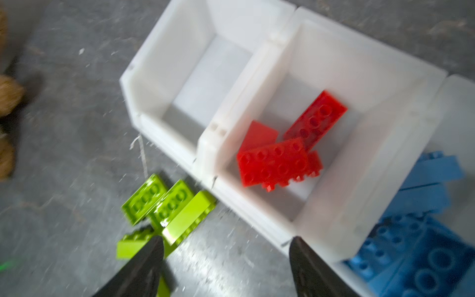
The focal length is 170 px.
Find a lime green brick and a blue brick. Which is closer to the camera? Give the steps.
Lime green brick: pixel (139, 205), depth ≈ 22.7 cm
Blue brick: pixel (423, 199), depth ≈ 14.7 cm
Compare the depths: 14.7 < 22.7
Answer: blue brick
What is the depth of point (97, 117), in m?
0.276
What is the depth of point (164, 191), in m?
0.220
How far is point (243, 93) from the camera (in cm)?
14.4
